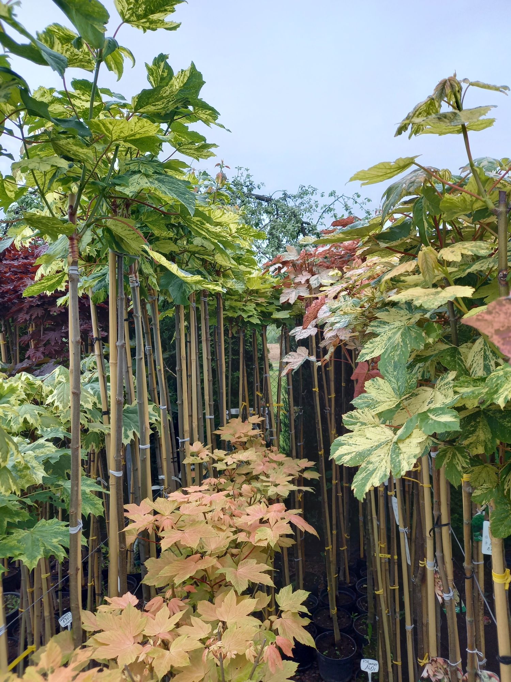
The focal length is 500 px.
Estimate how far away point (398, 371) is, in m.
1.568
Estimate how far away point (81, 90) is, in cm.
185.8
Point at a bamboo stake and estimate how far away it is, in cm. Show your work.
Location: (74, 435)
Edges: (71, 193), (77, 643)
Span in the image = √((77 − 71)² + (643 − 193)²) = 450 px
Physical span ≈ 160.0 cm
Depth = focal length × physical span ÷ span in the image = 500 × 160.0 ÷ 450 = 177.8 cm
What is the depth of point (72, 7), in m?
1.390
